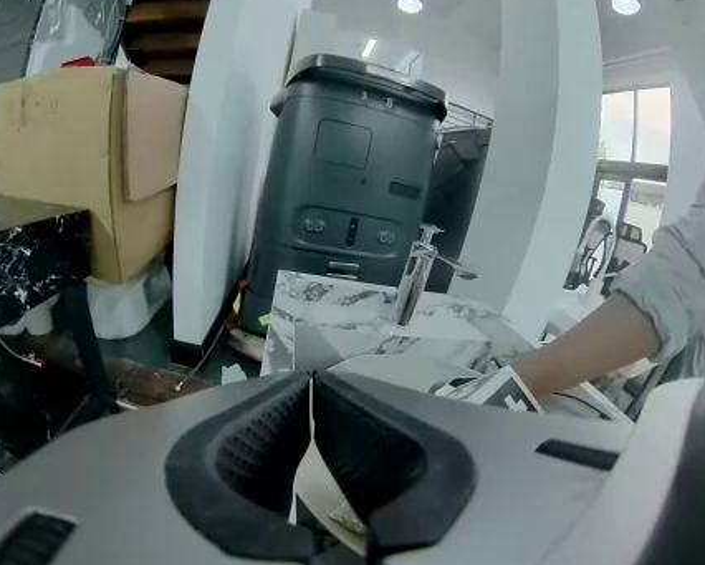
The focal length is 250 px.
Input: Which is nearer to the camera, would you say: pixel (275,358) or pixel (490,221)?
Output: pixel (275,358)
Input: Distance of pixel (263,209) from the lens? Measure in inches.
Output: 29.6
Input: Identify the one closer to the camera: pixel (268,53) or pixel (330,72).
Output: pixel (330,72)
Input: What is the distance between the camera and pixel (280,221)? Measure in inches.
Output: 28.9
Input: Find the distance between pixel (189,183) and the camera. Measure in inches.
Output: 21.3
